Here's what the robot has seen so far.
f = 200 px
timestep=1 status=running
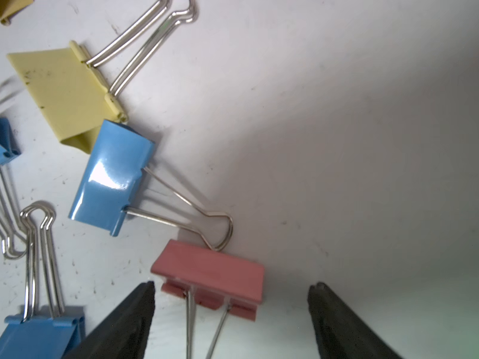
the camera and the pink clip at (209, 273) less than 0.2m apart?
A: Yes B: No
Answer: A
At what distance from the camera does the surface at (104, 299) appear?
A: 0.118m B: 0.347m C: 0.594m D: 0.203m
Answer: A
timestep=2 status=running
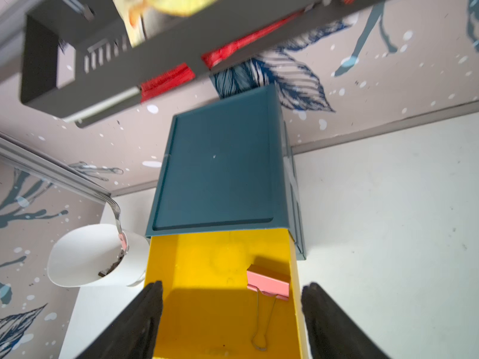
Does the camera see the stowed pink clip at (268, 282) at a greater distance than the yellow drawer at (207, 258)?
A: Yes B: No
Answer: B
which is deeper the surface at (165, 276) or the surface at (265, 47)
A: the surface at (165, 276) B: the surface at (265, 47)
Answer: A
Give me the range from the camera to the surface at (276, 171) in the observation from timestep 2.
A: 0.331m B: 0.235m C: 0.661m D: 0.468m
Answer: B
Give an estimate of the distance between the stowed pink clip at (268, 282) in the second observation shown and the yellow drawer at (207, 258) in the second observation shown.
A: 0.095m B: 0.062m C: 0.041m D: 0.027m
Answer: A
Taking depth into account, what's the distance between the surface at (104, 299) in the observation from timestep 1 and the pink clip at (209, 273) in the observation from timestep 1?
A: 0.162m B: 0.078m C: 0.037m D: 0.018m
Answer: B
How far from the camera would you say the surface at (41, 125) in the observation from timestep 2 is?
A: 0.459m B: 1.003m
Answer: A
